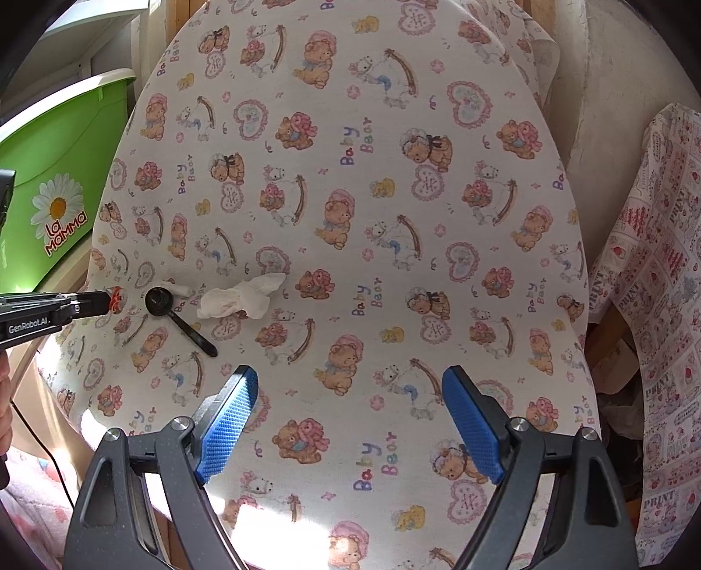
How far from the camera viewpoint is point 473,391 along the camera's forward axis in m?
0.088

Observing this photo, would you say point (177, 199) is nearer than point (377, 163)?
No

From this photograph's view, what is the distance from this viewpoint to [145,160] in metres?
0.185

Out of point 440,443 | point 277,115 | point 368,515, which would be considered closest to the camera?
point 368,515

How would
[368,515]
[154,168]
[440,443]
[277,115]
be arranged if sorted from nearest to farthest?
[368,515] → [440,443] → [277,115] → [154,168]

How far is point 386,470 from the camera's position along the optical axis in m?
0.130

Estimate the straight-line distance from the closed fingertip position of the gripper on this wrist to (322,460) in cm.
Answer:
6.2

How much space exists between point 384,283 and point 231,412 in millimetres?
172

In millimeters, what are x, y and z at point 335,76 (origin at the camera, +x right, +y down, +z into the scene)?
(-11, -157, 146)

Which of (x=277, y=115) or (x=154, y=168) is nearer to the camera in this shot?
(x=277, y=115)

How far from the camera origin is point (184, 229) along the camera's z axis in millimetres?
229

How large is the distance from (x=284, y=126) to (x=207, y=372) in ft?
0.638

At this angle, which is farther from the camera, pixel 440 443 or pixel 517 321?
pixel 517 321

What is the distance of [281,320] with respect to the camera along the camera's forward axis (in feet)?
0.693

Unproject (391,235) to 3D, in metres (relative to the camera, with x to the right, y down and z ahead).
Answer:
(0.034, -0.049, 0.215)

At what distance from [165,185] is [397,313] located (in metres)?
0.259

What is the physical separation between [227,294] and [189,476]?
0.181 metres

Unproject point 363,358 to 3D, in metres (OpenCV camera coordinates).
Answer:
(0.010, 0.045, 0.187)

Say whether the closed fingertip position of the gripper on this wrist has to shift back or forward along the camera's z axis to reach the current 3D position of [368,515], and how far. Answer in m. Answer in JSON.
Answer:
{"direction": "back", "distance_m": 0.019}

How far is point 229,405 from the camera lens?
0.084 meters

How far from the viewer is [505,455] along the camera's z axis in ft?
0.193

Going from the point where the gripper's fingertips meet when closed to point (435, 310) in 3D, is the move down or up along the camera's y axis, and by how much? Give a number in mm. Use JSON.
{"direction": "up", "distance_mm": 24}

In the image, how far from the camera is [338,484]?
12.4 centimetres

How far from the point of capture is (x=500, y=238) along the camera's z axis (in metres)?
0.203

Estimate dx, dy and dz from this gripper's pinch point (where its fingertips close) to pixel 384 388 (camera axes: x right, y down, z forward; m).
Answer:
(0.021, 0.025, 0.041)

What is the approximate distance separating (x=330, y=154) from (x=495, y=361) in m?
0.202

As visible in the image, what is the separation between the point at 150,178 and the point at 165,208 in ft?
0.124
